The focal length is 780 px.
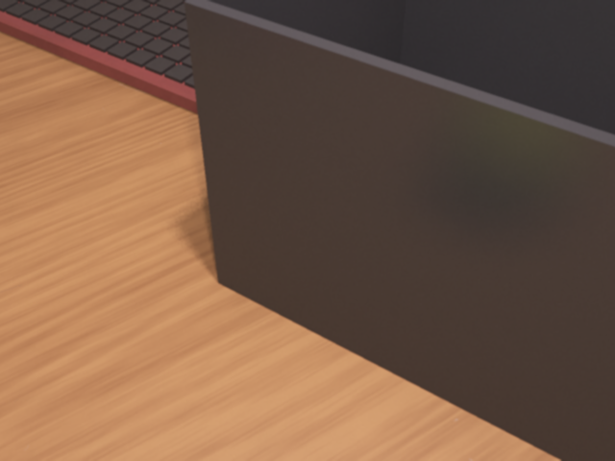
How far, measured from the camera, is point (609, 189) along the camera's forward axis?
0.841 ft

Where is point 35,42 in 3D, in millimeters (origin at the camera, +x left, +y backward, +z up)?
(216, -613, 149)

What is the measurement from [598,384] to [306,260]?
0.14m

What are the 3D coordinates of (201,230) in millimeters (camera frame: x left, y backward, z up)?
(64, -465, 0)

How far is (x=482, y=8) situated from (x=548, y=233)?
22.4 cm

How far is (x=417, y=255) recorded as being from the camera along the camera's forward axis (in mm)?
328

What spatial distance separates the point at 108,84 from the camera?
579 millimetres

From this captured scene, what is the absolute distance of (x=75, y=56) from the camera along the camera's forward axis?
0.59 m

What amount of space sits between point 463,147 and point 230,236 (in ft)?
0.51

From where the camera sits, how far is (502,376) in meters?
0.34

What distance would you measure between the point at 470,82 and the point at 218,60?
0.22m

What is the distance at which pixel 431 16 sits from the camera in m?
0.48

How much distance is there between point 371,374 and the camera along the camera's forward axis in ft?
1.28

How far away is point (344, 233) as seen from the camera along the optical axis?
346 mm

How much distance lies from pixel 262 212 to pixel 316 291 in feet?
0.16

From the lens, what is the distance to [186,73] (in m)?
0.56

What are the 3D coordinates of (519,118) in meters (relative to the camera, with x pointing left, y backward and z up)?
(-0.070, -0.260, 0.037)
